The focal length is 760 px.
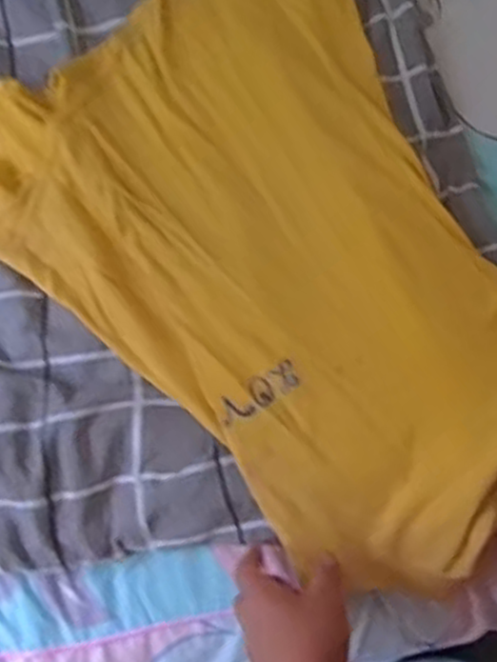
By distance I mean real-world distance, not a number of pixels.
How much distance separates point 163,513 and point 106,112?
34.0 cm

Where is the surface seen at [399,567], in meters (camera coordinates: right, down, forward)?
(0.115, 0.179, 0.573)

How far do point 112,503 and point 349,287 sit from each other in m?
0.249

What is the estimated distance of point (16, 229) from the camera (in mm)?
662

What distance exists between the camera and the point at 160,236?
63.1 centimetres

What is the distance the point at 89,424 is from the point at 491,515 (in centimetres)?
31.3

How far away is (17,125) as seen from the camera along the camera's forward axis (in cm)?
67.6

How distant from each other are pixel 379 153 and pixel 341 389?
19.6cm

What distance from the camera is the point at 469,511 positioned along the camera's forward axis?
0.553m

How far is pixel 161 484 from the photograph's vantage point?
59.8cm

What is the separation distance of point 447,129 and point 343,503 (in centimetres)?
33.4

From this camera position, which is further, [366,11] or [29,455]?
[366,11]

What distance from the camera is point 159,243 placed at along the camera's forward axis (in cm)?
62.8

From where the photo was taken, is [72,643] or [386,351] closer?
[386,351]

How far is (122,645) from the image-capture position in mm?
641

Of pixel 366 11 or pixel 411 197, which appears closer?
pixel 411 197

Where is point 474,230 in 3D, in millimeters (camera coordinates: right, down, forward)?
(190, -85, 623)

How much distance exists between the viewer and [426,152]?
2.117 feet

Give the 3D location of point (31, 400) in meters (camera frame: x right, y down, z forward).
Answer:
(-0.167, 0.054, 0.616)

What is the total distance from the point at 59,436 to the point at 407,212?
12.72 inches

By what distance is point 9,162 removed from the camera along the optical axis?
0.676m
